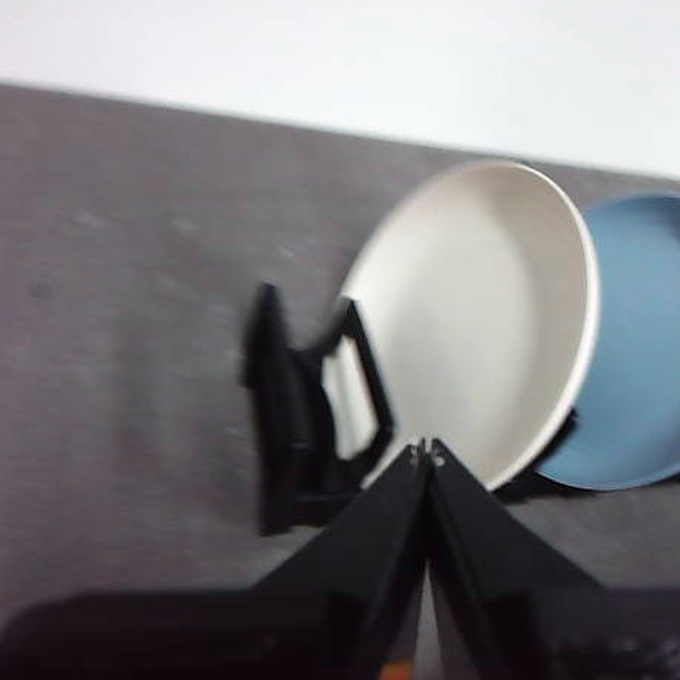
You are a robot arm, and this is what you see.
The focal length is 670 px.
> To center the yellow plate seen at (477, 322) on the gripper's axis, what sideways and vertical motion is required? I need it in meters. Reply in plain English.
Shift 0.031 m to the right and 0.065 m down.
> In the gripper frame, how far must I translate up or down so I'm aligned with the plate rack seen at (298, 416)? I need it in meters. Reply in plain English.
The up/down offset of the plate rack seen at (298, 416) from the tool axis, in the gripper's own frame, is 0.088 m down.
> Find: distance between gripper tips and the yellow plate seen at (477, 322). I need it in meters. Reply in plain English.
My estimate: 0.270 m.
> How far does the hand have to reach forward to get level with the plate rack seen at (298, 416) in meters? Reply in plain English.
0.183 m.
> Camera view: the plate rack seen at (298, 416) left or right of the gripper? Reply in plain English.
I'd say left.
